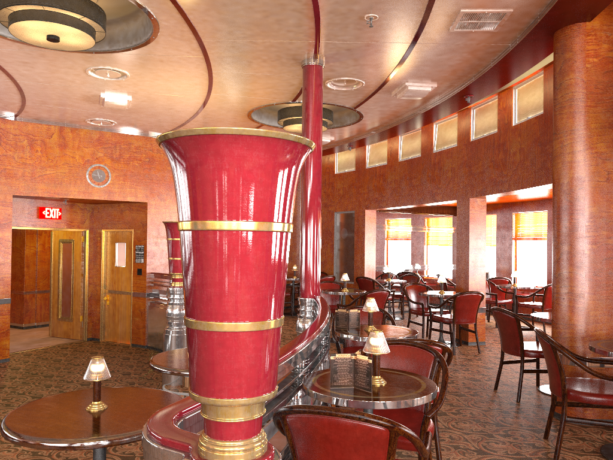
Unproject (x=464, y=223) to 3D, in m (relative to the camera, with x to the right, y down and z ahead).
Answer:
(2.24, -0.20, 7.53)

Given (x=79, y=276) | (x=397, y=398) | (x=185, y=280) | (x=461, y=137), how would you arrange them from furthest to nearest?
(x=79, y=276), (x=461, y=137), (x=397, y=398), (x=185, y=280)

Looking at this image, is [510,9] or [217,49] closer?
[510,9]

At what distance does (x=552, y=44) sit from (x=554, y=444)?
3.30 metres

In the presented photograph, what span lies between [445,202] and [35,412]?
680 cm

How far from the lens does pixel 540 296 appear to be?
29.6ft

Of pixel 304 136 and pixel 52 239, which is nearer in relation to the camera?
pixel 304 136

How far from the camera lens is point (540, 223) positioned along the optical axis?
990 cm

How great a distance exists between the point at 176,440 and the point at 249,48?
429 centimetres

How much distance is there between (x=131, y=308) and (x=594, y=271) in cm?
725

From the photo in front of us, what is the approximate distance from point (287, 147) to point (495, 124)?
6341mm

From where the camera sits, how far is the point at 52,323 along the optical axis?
32.3 feet

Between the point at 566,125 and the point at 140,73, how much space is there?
426cm

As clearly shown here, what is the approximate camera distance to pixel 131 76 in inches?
231

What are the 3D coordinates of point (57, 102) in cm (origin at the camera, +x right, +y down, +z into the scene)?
(-328, -178, 698)

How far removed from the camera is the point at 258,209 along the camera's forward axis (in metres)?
1.19

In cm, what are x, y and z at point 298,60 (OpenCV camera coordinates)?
(-8, -176, 529)

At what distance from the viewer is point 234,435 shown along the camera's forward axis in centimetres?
124

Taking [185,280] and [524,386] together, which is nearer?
[185,280]

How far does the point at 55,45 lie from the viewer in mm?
4512

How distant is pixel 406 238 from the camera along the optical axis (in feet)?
35.7

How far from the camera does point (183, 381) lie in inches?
240

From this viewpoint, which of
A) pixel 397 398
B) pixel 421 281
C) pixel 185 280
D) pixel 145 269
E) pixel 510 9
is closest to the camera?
pixel 185 280
